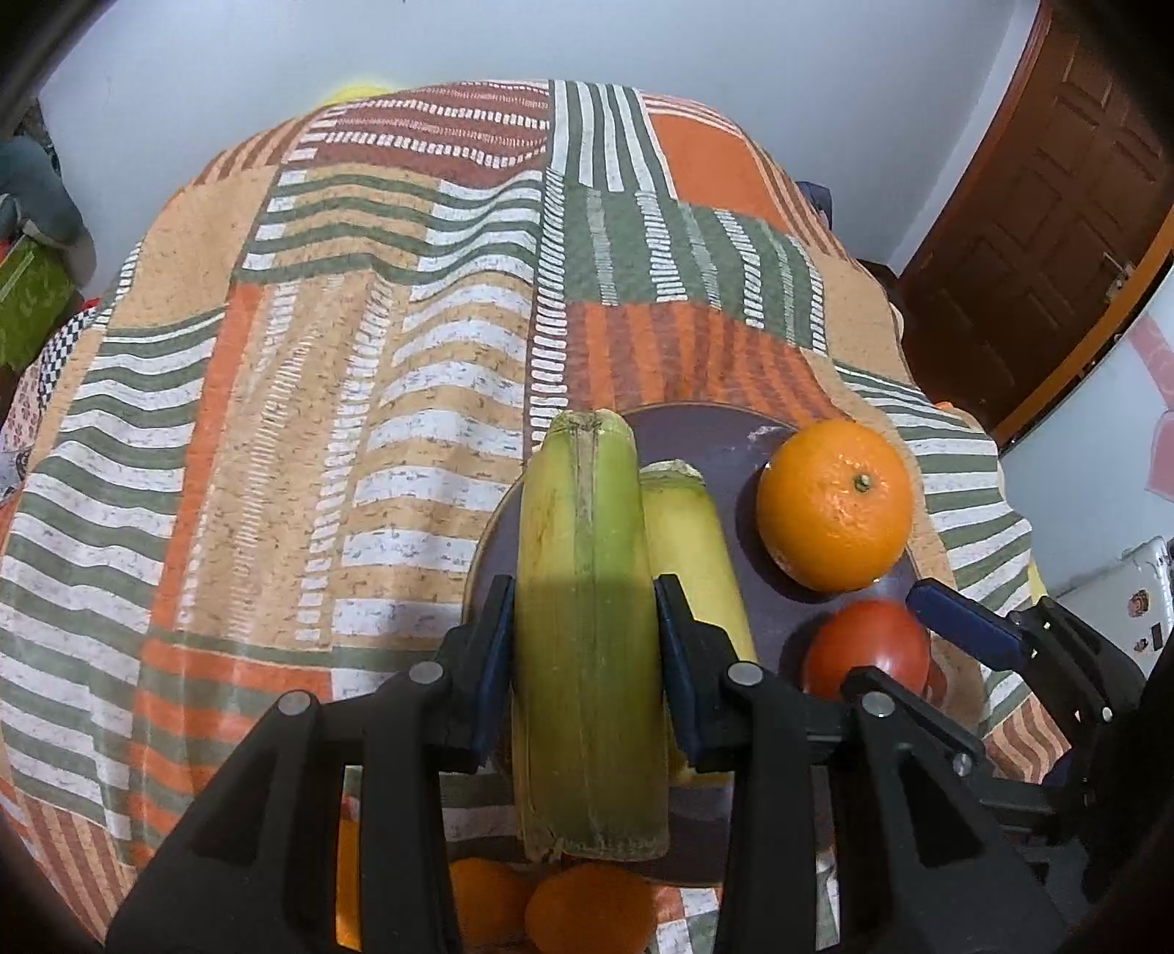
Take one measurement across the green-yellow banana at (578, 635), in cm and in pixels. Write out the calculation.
Real size ≈ 3.2 cm
Edges: (514, 635), (658, 635)
Size in the image = 658 - 514 = 144 px
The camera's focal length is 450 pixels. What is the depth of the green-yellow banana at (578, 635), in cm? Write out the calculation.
Depth = focal length · real size / size in the image = 450 · 3.2 / 144 = 10.0 cm
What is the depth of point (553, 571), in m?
0.098
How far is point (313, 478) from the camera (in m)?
0.166
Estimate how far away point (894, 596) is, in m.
0.164
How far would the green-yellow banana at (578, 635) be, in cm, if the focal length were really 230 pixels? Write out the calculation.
Depth = focal length · real size / size in the image = 230 · 3.2 / 144 = 5.1 cm
